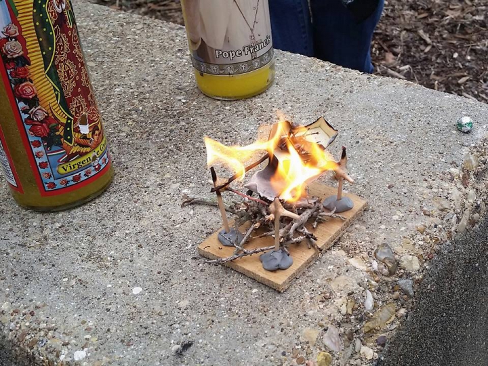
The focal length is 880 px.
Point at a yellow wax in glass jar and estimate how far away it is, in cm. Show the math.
Location: (236, 83)
Edges: (199, 87), (274, 78)
Span in the image = sqrt((274 - 199)^2 + (87 - 78)^2) = 76 px
Real span: about 5.4 cm
Depth = focal length * real span / span in the image = 880 * 5.4 / 76 = 62.5 cm
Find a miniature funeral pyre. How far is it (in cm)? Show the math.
Location: (278, 190)
Edges: (221, 262), (328, 124)
Span in the image = sqrt((328 - 221)^2 + (262 - 124)^2) = 175 px
Real span: about 9.9 cm
Depth = focal length * real span / span in the image = 880 * 9.9 / 175 = 49.8 cm
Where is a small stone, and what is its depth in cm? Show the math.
Location: (381, 318)
Edges: (364, 331), (396, 306)
Span in the image = sqrt((396 - 364)^2 + (331 - 306)^2) = 41 px
Real span: about 2.2 cm
Depth = focal length * real span / span in the image = 880 * 2.2 / 41 = 47.2 cm
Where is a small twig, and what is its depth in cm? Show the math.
Location: (240, 255)
Edges: (207, 262), (274, 246)
Span in the image = sqrt((274 - 207)^2 + (262 - 246)^2) = 69 px
Real span: about 3.8 cm
Depth = focal length * real span / span in the image = 880 * 3.8 / 69 = 48.5 cm
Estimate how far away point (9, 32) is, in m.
0.48
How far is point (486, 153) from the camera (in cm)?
56.7
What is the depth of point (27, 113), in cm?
50.2
